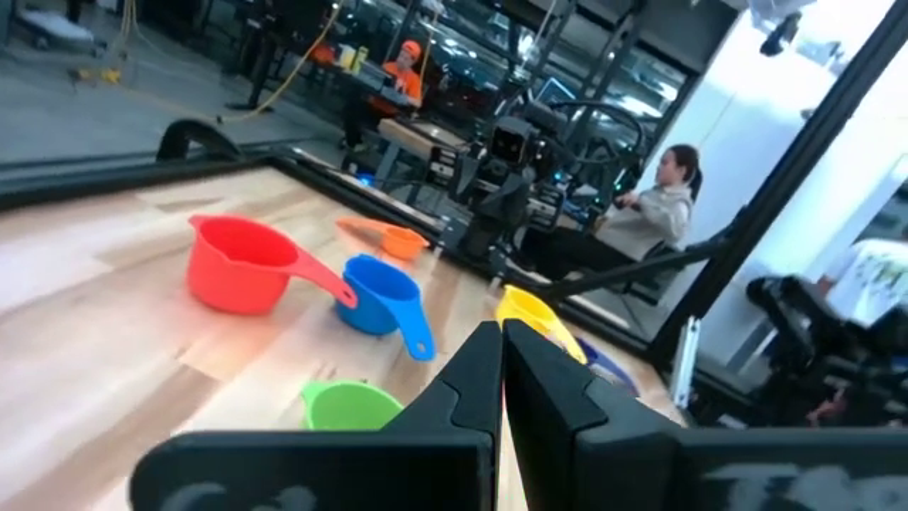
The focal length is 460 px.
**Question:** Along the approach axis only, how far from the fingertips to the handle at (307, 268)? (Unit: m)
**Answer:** 0.284 m.

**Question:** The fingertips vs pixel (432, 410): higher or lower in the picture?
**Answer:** Higher.

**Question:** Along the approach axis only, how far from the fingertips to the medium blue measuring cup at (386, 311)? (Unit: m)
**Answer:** 0.294 m.

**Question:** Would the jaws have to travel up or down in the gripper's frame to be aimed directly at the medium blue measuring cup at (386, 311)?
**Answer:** Down.

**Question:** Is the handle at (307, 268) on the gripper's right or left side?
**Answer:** Left.

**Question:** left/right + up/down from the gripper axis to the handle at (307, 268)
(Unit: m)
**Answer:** Left 0.146 m, down 0.091 m.

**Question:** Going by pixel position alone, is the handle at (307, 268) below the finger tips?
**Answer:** No.

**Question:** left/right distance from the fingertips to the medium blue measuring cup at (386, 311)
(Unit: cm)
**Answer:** Left 7.9 cm.

